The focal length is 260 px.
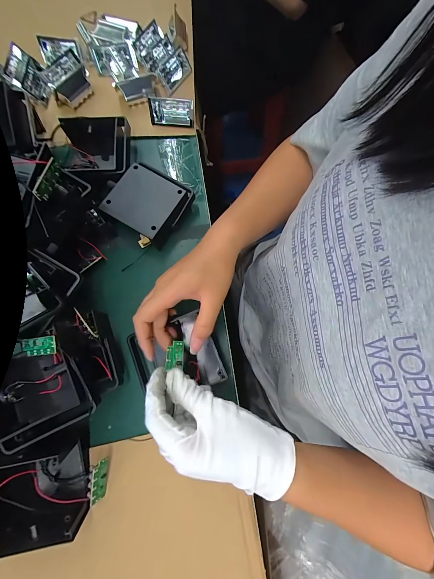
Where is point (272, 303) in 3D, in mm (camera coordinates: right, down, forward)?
(72, 18, 329)

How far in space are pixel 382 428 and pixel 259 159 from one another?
1134 millimetres

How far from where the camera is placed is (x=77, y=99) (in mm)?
404

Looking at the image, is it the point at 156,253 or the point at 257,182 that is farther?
the point at 156,253

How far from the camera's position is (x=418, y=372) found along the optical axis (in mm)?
157

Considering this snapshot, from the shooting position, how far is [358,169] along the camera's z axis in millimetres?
200

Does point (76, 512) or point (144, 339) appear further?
point (76, 512)

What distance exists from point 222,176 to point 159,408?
3.479 feet

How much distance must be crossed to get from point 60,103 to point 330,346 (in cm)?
51.3

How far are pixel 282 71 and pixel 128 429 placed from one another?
1.159m

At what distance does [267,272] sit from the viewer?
30.3 centimetres

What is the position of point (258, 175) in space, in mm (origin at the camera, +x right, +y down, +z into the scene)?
(54, -150, 331)

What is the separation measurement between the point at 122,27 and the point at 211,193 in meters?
0.724

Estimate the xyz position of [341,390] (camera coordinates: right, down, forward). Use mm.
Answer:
(98, 79, 198)

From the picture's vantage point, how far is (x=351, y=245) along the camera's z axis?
19.8cm

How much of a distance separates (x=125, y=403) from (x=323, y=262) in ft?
0.911

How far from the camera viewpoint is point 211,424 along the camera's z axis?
0.702 feet

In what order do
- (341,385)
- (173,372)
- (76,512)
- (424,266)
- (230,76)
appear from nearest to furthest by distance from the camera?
(424,266) < (341,385) < (173,372) < (76,512) < (230,76)

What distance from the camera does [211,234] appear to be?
293 mm

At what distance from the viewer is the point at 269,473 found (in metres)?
0.207

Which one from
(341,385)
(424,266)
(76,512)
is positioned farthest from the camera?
(76,512)

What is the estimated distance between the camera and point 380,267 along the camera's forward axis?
181mm

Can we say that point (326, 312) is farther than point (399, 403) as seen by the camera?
Yes
